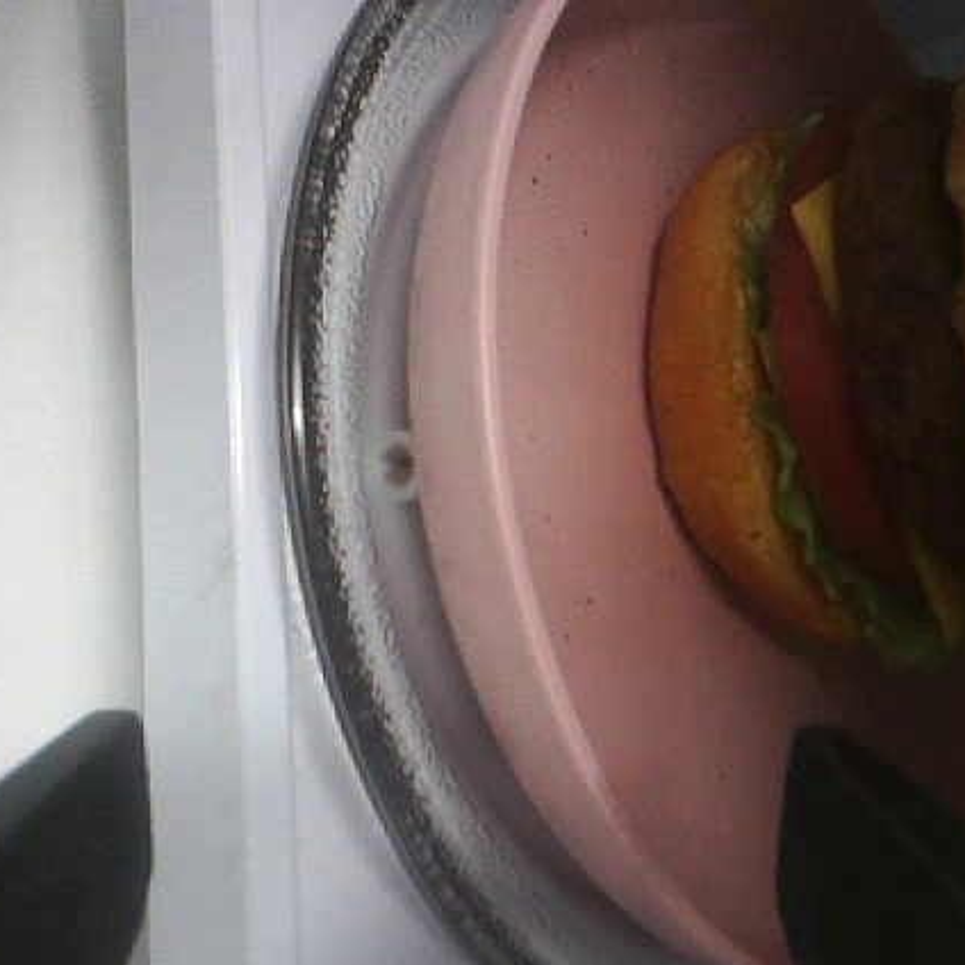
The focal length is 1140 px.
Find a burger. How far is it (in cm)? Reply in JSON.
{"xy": [929, 301], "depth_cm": 18.2}
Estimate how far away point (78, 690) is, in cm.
18.2
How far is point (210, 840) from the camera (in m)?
0.160
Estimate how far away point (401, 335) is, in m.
0.177
